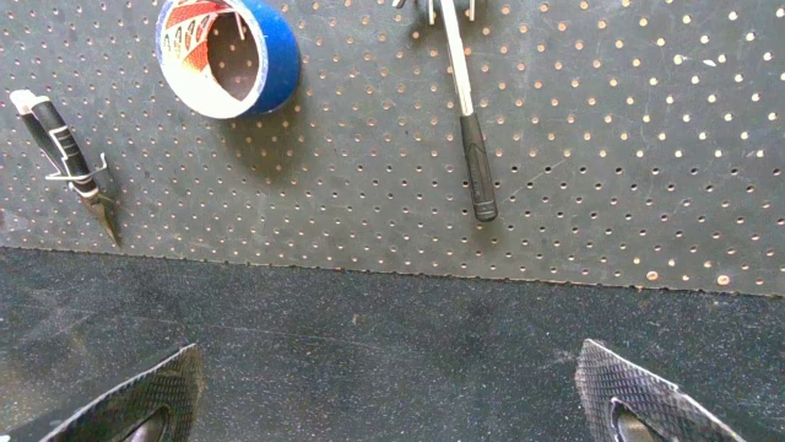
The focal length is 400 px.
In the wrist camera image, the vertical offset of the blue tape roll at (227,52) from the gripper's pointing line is 1.7 inches up.
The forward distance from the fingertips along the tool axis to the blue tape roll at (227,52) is 11.2 inches.
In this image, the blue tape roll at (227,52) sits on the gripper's left.
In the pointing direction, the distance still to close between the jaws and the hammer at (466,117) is 8.8 inches.
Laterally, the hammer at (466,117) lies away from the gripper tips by 2.0 inches right.
